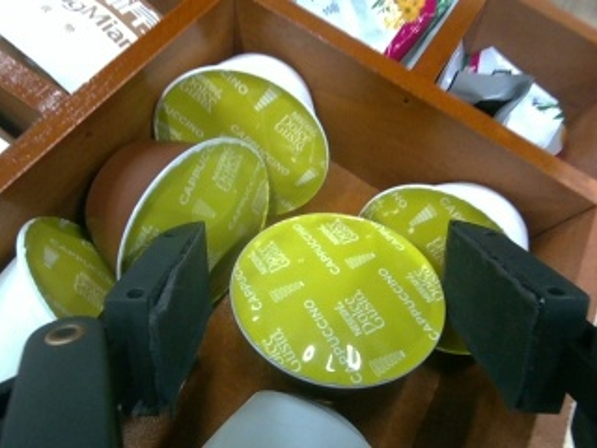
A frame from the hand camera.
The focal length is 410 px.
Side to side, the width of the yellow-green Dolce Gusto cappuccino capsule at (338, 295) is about 47 mm.
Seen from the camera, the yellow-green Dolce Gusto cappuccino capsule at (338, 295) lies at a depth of 98 mm.
